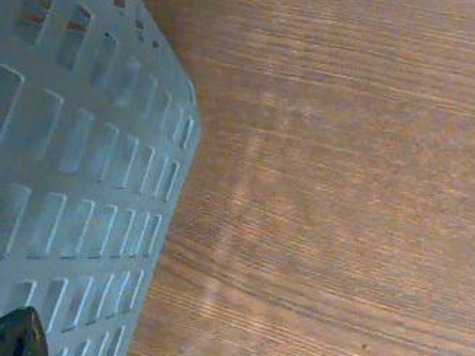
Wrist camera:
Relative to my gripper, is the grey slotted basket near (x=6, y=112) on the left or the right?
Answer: Left
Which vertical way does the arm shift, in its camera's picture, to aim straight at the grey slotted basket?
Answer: Up
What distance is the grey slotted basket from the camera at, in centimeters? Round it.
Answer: 16 cm
